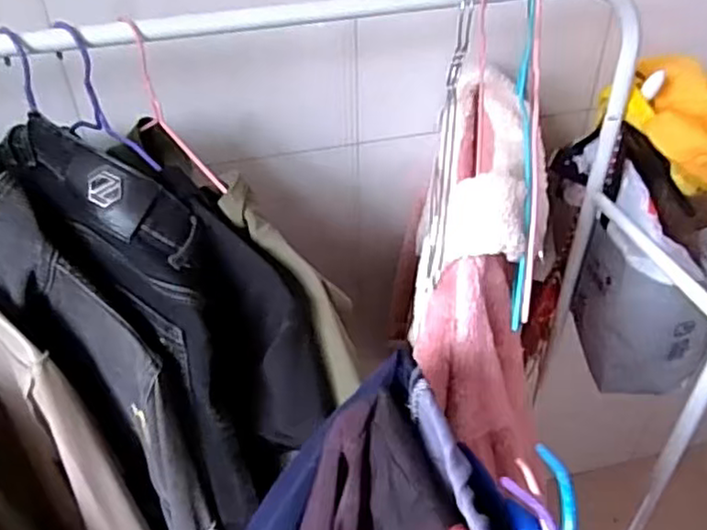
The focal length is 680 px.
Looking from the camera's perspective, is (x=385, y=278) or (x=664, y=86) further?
(x=385, y=278)

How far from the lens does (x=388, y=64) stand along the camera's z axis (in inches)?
31.85

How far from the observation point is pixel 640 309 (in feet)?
2.58

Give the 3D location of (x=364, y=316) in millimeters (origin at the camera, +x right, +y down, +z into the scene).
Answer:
(17, 80, 1049)

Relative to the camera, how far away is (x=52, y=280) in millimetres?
580

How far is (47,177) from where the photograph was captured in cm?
58.5

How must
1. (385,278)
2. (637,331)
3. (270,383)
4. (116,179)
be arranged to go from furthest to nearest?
(385,278) > (637,331) > (270,383) > (116,179)

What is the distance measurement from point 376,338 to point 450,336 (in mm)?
465

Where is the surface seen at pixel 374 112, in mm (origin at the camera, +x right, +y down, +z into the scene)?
(26, -191, 850)

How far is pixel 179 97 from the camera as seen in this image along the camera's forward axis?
755 mm

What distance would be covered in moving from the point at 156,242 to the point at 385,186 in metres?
0.42

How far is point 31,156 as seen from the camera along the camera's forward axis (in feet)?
1.93

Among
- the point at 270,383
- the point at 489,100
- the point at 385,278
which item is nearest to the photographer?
the point at 270,383

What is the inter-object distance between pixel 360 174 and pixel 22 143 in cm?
42.9

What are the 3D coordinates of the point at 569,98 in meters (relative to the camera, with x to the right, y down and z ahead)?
(0.279, -0.215, 0.883)

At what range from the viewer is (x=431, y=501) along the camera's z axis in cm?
41.3

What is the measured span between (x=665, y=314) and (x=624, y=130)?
0.21m

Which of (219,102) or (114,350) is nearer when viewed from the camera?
(114,350)

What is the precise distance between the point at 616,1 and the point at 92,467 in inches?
27.03

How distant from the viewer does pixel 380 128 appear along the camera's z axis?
2.836 feet

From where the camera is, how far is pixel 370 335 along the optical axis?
105.4cm

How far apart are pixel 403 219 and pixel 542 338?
0.873ft

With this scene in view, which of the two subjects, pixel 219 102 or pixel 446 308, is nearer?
pixel 446 308
